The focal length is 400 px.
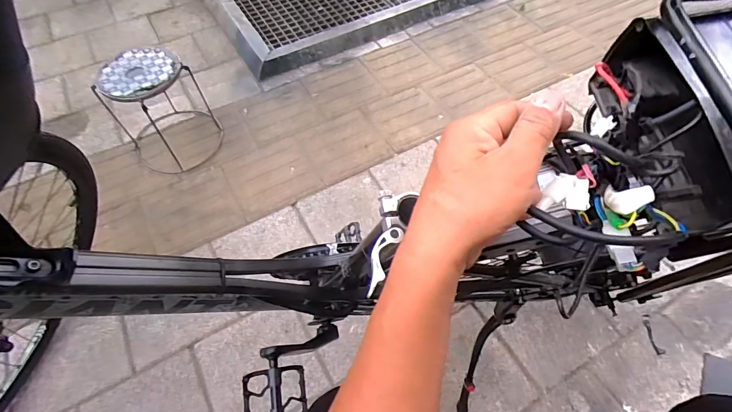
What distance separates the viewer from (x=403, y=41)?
160.5 cm

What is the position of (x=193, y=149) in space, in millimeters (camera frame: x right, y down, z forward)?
(-556, -182, 1286)

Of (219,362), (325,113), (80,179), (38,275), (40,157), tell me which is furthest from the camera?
(325,113)

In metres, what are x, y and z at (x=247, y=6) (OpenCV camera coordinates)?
(-0.559, -0.937, 1.872)

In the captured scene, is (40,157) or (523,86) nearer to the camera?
(40,157)

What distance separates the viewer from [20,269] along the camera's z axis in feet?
1.010

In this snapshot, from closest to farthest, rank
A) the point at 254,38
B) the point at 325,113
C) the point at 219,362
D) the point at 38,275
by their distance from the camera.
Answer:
the point at 38,275, the point at 219,362, the point at 325,113, the point at 254,38

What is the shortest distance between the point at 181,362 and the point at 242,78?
101.9 centimetres

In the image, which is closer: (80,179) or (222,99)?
(80,179)

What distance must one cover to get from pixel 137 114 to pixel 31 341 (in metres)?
0.771

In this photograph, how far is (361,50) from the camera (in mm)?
1582

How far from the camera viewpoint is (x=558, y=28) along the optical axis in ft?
5.559

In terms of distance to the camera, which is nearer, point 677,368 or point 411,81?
point 677,368

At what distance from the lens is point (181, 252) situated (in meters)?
1.092

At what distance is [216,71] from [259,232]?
79.9 centimetres

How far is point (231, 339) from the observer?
3.109 ft

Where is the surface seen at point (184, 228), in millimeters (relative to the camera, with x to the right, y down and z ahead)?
(-526, 64, 1151)

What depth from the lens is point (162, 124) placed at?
1355 mm

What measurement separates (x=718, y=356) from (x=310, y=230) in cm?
102.6

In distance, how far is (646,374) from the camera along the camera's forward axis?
89.3 centimetres

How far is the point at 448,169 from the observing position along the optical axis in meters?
0.265

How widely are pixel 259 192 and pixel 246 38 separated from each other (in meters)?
0.740

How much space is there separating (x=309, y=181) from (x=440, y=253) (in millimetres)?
1008
